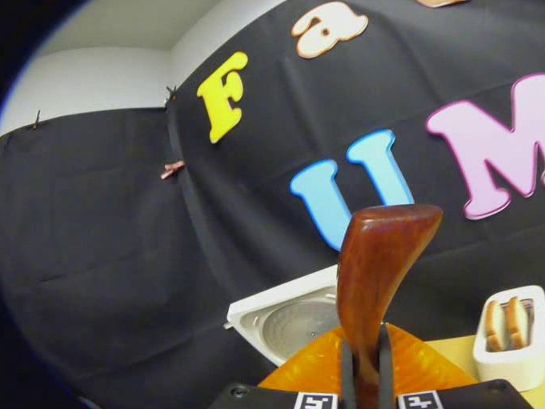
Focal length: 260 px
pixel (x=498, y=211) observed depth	407 mm
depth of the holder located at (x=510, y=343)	207 mm
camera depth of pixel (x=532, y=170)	332 mm
